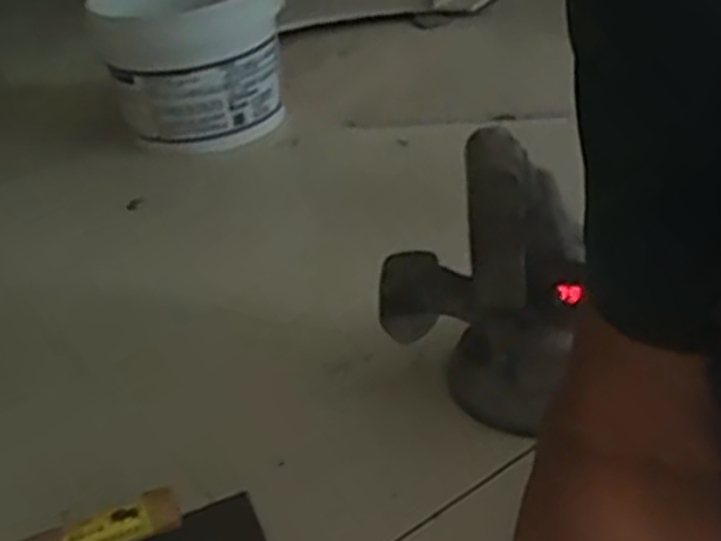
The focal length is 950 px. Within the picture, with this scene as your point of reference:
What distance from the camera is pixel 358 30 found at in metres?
1.57

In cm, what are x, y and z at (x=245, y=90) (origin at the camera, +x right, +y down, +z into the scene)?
(-15.0, -23.3, 125.0)

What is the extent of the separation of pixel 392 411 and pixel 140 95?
2.168ft

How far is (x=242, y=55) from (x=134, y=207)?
24.4 cm

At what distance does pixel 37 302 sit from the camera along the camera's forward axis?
45.49 inches

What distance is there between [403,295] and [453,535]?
0.17 metres

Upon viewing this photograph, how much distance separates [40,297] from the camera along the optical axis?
1.15m

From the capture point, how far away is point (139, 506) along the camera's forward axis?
0.57 metres

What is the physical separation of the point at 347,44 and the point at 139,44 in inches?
15.26

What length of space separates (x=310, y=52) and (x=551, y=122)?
42.7cm

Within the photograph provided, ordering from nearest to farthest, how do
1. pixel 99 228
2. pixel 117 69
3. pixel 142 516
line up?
pixel 142 516 < pixel 99 228 < pixel 117 69

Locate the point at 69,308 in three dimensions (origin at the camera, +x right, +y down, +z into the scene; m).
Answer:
(-0.366, 0.048, 1.190)

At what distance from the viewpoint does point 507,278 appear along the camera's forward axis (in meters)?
0.66

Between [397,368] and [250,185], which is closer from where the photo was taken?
[397,368]

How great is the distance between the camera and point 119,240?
3.746 feet

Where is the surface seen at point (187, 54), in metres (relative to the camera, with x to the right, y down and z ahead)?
(-0.217, -0.271, 1.208)

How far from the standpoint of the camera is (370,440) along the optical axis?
72.2cm

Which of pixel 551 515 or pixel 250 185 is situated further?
pixel 250 185

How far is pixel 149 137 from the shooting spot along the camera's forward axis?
126.4 cm

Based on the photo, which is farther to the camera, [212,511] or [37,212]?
[37,212]

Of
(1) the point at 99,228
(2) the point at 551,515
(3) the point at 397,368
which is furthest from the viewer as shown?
(1) the point at 99,228

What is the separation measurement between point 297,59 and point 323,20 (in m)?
0.22

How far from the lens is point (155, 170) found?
121.5 centimetres
